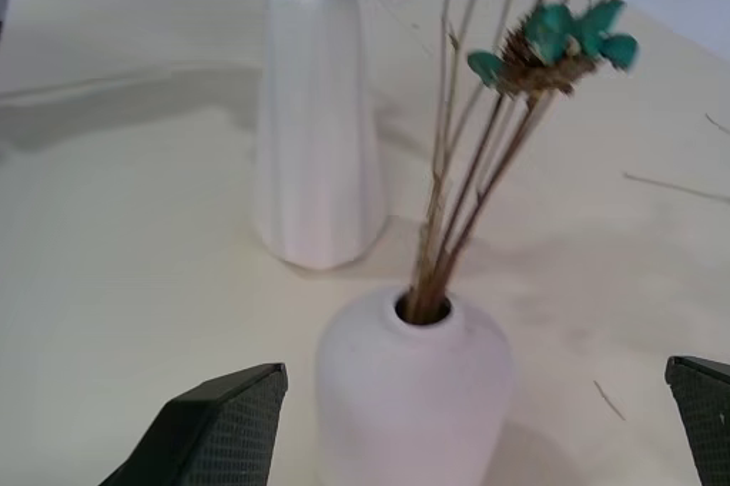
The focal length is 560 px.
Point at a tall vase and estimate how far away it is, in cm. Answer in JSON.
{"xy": [320, 201], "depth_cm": 30.1}
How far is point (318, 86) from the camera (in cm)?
26.6
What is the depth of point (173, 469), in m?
0.06
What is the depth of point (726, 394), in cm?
8.4
